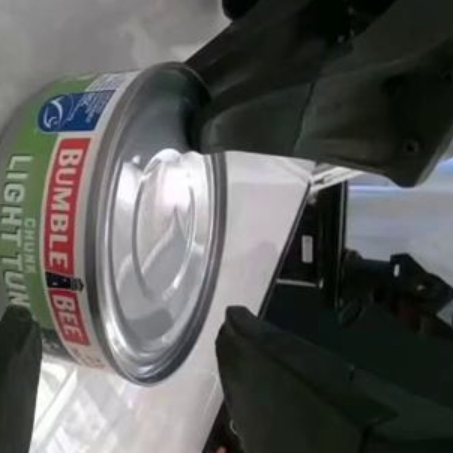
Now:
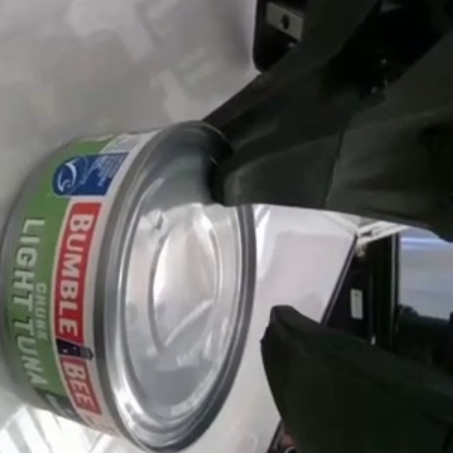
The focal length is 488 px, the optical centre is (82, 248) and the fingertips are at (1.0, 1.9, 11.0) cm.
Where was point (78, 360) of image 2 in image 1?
[68, 292]
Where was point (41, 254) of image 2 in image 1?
[29, 189]
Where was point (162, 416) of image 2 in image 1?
[143, 349]
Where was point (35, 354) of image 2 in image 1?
[23, 289]
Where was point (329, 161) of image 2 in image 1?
[300, 109]
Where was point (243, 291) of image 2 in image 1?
[216, 227]
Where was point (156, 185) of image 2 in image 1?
[138, 126]
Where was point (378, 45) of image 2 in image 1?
out of view
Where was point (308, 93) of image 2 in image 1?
[279, 41]
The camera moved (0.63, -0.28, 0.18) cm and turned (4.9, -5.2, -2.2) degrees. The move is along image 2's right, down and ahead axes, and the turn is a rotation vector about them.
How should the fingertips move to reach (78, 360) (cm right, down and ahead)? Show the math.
Same point in image 1: (68, 292)
Lens distortion: small
With the camera's turn undone = (68, 292) rotated by (-4.9, 5.2, 2.2) degrees = (110, 335)
Shift in x = 110 - 78 = 32 px
Pixels from centre = 110 - 82 = 28 px
Depth = (focal length * move right - pixels from centre * move ahead) / shift = (488 * 0.63 - 28 * 0.18) / 32 = (307.44 - 5.04) / 32 = 302.4 / 32 = 9.4 cm
Right of the camera = (x - centre x) * depth / focal length = (78 - 82) * 9.4 / 488 = -0.1 cm
Down from the camera = (y - centre y) * depth / focal length = (360 - 248) * 9.4 / 488 = 2.2 cm
From the fingertips = (right, down, depth) - fingertips = (-0.1, 2.2, 9.4) - (1.0, 1.9, 11.0) = (-1.1, 0.3, -1.6) cm
Is that point where the fingertips would close? yes
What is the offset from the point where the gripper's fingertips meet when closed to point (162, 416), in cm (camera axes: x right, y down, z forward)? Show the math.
Same point in image 1: (143, 349)
Lens distortion: small
With the camera's turn undone = (143, 349) rotated by (-4.9, 5.2, 2.2) degrees = (186, 399)
Shift in x = 186 - 162 = 24 px
Pixels from centre = 186 - 82 = 104 px
Depth = (focal length * move right - pixels from centre * move ahead) / shift = (488 * 0.63 - 104 * 0.18) / 24 = (307.44 - 18.72) / 24 = 288.72 / 24 = 12.0 cm
Right of the camera = (x - centre x) * depth / focal length = (162 - 82) * 12.0 / 488 = 2.0 cm
Down from the camera = (y - centre y) * depth / focal length = (416 - 248) * 12.0 / 488 = 4.1 cm
From the fingertips = (right, down, depth) - fingertips = (2.0, 4.1, 12.0) - (1.0, 1.9, 11.0) = (1.0, 2.2, 1.0) cm
Is that point where the fingertips would close? no
